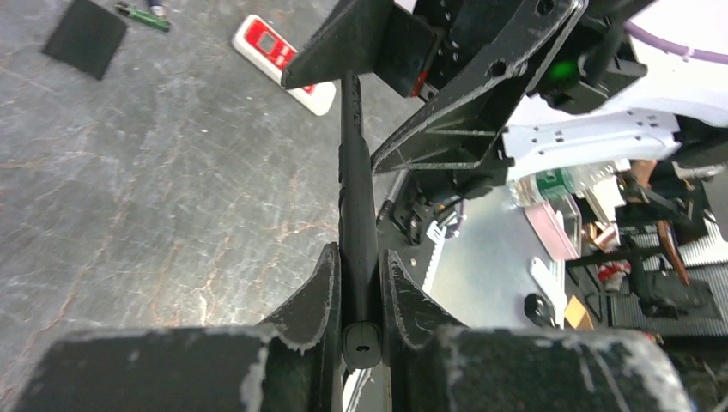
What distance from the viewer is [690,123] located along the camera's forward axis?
41.8 cm

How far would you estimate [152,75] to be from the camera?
0.336 metres

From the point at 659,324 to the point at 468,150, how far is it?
4.185m

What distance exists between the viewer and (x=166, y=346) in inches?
1.32

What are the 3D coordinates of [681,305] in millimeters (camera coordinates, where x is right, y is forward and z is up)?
(2649, 3124, -834)

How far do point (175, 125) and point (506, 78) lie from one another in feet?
0.958

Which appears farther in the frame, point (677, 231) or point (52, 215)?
point (677, 231)

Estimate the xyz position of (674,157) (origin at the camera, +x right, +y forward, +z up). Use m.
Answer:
(0.367, 0.443, 0.060)

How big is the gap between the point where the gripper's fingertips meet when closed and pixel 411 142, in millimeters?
71

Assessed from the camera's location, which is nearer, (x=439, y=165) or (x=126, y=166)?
(x=439, y=165)

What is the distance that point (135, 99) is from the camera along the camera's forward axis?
32.0 cm

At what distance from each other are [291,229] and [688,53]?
1.350 feet

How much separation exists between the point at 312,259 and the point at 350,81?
0.815 feet

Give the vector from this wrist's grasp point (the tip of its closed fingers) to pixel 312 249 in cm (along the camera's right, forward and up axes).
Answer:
(-6.3, 26.4, -2.8)

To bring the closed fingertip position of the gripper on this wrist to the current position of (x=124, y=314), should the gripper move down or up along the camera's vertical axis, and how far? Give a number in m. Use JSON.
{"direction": "down", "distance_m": 0.062}

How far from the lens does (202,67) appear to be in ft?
1.233

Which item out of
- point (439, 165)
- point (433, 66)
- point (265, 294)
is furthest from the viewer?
point (265, 294)

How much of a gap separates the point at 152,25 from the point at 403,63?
0.259 meters

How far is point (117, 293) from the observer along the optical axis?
276 mm

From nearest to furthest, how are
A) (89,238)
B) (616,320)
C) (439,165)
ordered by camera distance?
1. (439,165)
2. (89,238)
3. (616,320)

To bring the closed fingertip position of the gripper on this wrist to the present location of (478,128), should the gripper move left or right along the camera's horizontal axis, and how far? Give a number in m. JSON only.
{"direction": "right", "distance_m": 0.065}

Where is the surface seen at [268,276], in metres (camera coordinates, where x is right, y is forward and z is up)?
(-0.101, 0.367, -0.069)

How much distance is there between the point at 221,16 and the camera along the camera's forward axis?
0.409 metres

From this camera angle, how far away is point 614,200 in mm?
1304

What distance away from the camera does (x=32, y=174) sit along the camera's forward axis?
0.258 metres

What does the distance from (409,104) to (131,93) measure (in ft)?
1.412

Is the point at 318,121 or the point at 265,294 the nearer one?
the point at 265,294
